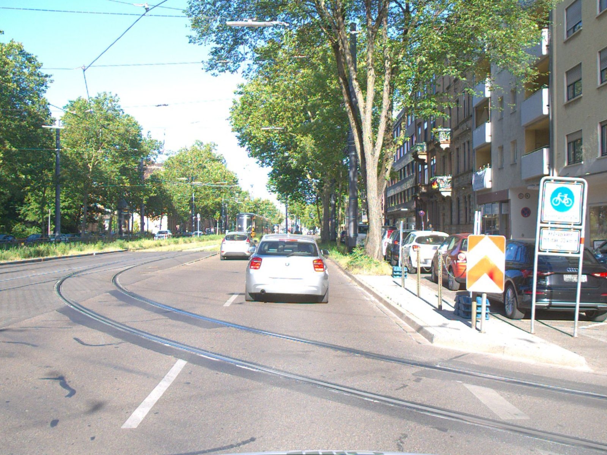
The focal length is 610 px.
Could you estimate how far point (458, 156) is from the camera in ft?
161

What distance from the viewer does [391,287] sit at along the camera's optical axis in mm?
15187

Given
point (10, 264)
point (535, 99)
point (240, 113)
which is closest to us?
point (10, 264)

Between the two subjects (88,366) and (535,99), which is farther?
(535,99)

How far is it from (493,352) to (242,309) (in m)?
4.95

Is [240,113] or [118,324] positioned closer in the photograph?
[118,324]

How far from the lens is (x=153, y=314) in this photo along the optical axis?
34.9 ft

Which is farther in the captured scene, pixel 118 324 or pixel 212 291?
pixel 212 291

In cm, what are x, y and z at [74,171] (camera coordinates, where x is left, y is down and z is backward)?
(2498, -587, -6669)

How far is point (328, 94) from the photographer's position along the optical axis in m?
39.1

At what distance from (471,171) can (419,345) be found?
37.7 m

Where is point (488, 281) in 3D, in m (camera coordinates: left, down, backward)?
(-2.60, 0.73, -8.59)

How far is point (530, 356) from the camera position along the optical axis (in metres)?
7.29

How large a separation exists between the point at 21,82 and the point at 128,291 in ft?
140

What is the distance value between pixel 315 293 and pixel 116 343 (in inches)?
196

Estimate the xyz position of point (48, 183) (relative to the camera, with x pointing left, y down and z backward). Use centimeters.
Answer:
(2431, -397, -5845)

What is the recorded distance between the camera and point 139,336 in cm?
854

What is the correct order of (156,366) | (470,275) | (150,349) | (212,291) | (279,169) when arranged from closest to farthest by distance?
1. (156,366)
2. (150,349)
3. (470,275)
4. (212,291)
5. (279,169)

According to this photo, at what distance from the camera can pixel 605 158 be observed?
24.4m

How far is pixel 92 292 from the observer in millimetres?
14044

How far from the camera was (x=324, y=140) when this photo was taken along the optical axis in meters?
38.7

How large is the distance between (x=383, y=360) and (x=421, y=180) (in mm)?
58305

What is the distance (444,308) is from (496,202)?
29201mm
